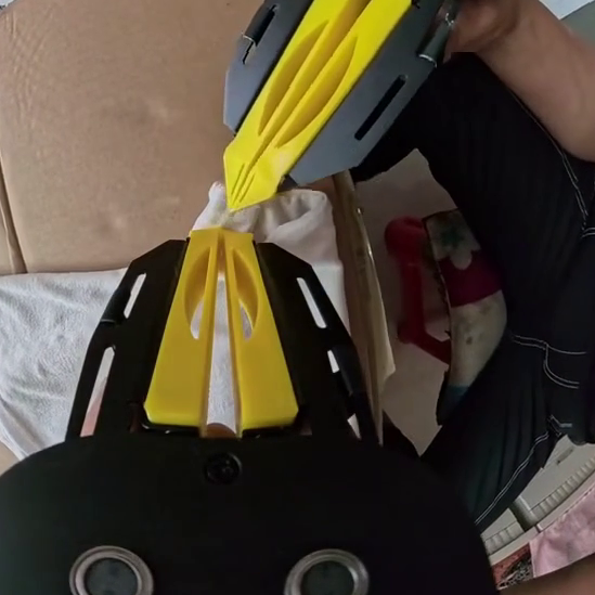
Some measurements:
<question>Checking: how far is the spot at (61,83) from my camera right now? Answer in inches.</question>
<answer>The camera is 8.3 in from the spot at (61,83).</answer>
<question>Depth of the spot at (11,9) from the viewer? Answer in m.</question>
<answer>0.147 m or so.</answer>
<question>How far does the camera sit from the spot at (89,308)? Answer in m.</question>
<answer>Approximately 0.283 m.</answer>
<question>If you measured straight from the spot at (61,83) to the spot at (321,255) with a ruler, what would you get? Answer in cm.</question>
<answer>Just about 35.1 cm.</answer>
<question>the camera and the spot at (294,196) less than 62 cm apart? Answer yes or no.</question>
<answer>Yes.</answer>
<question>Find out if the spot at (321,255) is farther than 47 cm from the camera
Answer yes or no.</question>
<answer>No.</answer>
